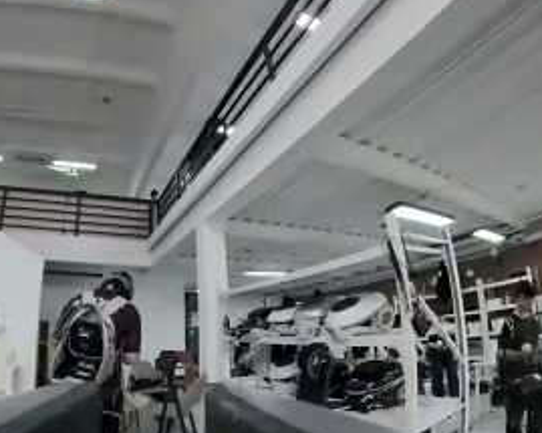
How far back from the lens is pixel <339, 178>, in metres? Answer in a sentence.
The image puts pixel <339, 178> at a depth of 3.20 m.
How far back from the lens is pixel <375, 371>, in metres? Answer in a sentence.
The image puts pixel <375, 371> at a depth of 1.72 m.
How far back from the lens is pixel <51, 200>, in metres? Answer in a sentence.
The image puts pixel <51, 200> at a depth of 4.31 m.
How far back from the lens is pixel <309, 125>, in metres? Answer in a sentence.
The image puts pixel <309, 125> at a depth of 1.91 m.
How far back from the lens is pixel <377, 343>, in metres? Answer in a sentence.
The image puts pixel <377, 343> at a depth of 1.48 m.
